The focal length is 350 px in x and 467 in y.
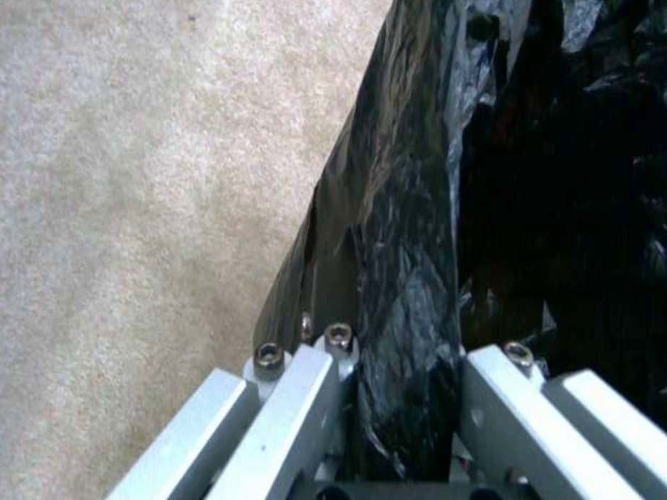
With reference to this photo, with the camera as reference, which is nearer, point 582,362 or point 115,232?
point 582,362

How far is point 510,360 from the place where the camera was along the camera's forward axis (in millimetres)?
87

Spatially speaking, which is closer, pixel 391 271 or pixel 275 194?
pixel 391 271

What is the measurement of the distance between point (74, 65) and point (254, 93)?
22.4 cm

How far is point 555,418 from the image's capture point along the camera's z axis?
6.5 centimetres

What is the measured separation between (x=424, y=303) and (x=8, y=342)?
0.37 meters

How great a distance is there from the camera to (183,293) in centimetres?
38.4

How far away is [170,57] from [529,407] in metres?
0.54

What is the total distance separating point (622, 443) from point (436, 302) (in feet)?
0.12

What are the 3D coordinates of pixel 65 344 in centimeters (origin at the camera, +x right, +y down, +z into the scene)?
(-24.2, 6.4, 31.6)

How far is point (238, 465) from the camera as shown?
6.0cm

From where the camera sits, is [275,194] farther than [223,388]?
Yes

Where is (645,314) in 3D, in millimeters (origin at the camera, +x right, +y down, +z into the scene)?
(173, 27, 192)

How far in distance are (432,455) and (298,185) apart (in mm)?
461

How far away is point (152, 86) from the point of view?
1.482 feet

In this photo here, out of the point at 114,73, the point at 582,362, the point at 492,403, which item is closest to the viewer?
the point at 492,403

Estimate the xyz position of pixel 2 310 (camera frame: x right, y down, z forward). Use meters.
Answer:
(-0.285, 0.039, 0.302)

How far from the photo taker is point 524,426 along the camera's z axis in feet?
0.21

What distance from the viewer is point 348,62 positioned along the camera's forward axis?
0.69 metres

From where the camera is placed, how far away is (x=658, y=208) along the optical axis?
0.610ft

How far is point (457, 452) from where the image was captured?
0.09 meters

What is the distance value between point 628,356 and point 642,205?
0.209ft

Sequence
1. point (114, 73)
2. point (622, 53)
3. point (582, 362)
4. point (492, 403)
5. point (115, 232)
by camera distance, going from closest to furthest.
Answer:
1. point (492, 403)
2. point (622, 53)
3. point (582, 362)
4. point (115, 232)
5. point (114, 73)
